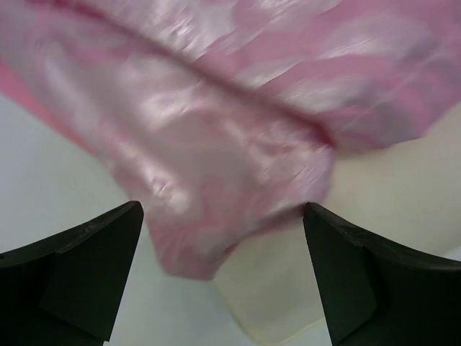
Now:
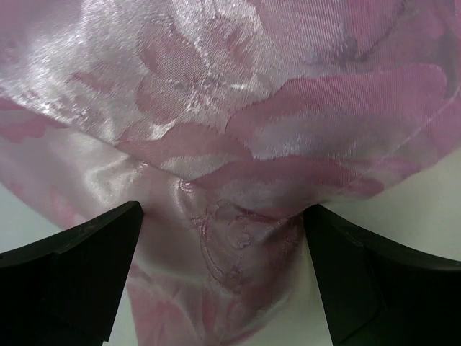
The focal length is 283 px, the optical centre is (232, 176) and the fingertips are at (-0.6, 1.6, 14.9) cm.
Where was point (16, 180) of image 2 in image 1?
[68, 105]
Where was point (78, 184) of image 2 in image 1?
[134, 110]
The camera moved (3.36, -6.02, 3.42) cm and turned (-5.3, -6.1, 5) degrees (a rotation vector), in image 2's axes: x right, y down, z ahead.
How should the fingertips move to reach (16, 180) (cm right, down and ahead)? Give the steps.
Match in image 1: (68, 105)
Lens distortion: small
Without the rotation = (68, 105) rotated by (5.3, 6.1, -5) degrees = (96, 94)
Shift in y = 94 − 180 = -86 px
Pixels from centre = 94 − 176 = -82 px
Depth = (focal length × move down − pixels from centre × move ahead) ÷ shift = (283 × (-6.02) − (-82) × 3.42) ÷ (-86) = (-1703.66 − (-280.44)) ÷ (-86) = -1423.22 ÷ (-86) = 16.5 cm
Right of the camera ≈ -12.8 cm
Down from the camera ≈ 0.2 cm
From the fingertips = (right, down, depth) − fingertips = (-12.8, 0.2, 16.5) − (-0.6, 1.6, 14.9) = (-12.2, -1.4, 1.6) cm
Between the fingers? no
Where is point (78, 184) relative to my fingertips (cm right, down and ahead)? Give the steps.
Match in image 1: (134, 110)
Lens distortion: small
Without the rotation = (134, 110) rotated by (5.3, 6.1, -5) degrees = (158, 92)
Shift in y = 92 − 184 = -92 px
Pixels from centre = 92 − 176 = -84 px
Depth = (focal length × move down − pixels from centre × move ahead) ÷ shift = (283 × (-6.02) − (-84) × 3.42) ÷ (-92) = (-1703.66 − (-287.28)) ÷ (-92) = -1416.38 ÷ (-92) = 15.4 cm
Right of the camera = (x − centre x) × depth ÷ focal length = (78 − 232) × 15.4 ÷ 283 = -8.4 cm
Down from the camera = (y − centre y) × depth ÷ focal length = (184 − 176) × 15.4 ÷ 283 = 0.4 cm
From the fingertips = (right, down, depth) − fingertips = (-8.4, 0.4, 15.4) − (-0.6, 1.6, 14.9) = (-7.8, -1.2, 0.5) cm
Between the fingers? no
